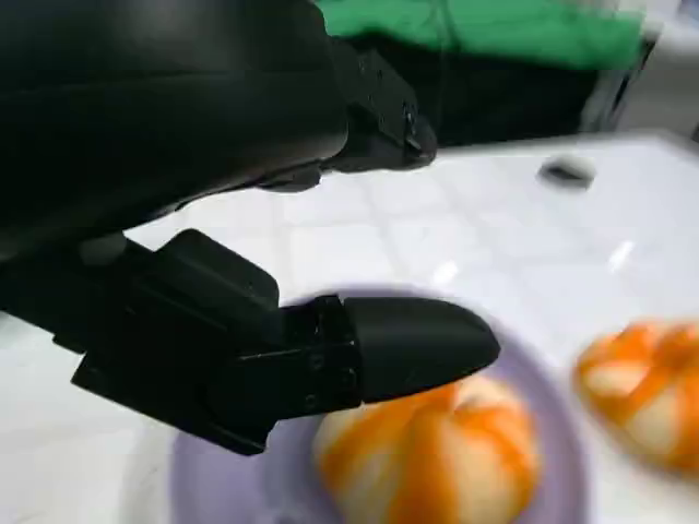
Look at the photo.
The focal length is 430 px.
Operator: distance from camera to the spot at pixel [412, 284]? (Unit: mm)
Robot: 344 mm
Operator: Could you estimate how far the plate at [563, 438] is from the camera? (Unit: mm)
If something is missing from the image, reply "NOT_FOUND".
Robot: 227 mm
Operator: which of the spot at pixel [608, 421] and the spot at pixel [312, 287] does the camera see from farther away
Robot: the spot at pixel [312, 287]
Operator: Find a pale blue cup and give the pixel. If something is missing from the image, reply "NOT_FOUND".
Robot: NOT_FOUND
